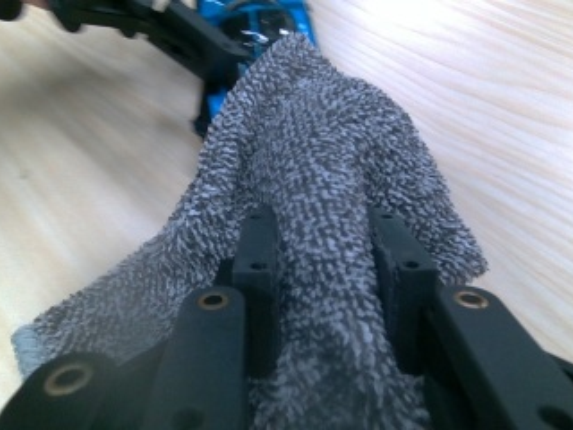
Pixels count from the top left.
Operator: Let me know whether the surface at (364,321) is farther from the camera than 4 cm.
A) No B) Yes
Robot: B
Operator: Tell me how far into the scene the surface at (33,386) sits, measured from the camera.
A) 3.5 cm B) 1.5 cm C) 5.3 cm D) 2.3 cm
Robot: C
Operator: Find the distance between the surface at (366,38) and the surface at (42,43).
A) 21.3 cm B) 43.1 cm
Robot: A
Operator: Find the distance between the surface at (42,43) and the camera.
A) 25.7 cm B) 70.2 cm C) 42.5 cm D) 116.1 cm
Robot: A
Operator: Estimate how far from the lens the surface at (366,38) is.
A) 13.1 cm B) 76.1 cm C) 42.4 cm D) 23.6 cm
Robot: D
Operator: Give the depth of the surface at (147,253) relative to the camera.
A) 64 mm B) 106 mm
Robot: B
